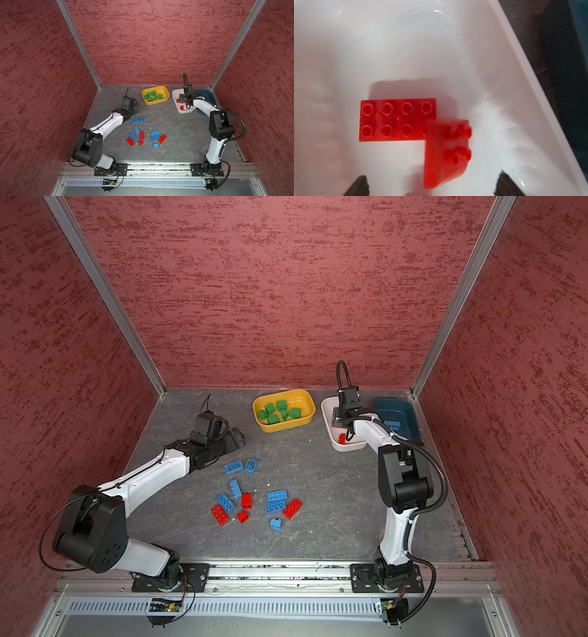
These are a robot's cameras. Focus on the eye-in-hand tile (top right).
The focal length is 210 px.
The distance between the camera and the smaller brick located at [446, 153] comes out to 14.6cm.
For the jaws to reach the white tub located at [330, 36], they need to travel 8.4cm left, 3.2cm up and 11.2cm forward.
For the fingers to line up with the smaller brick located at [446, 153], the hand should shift 1.3cm right.
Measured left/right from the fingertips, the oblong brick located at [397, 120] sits 2.5cm left.
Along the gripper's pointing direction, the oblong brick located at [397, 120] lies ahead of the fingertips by 7.1cm.
